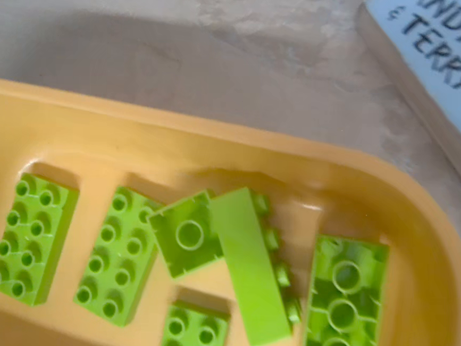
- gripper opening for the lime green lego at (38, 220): 3.4 cm.
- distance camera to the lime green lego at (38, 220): 19.8 cm.
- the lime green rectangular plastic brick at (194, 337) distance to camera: 18.5 cm.
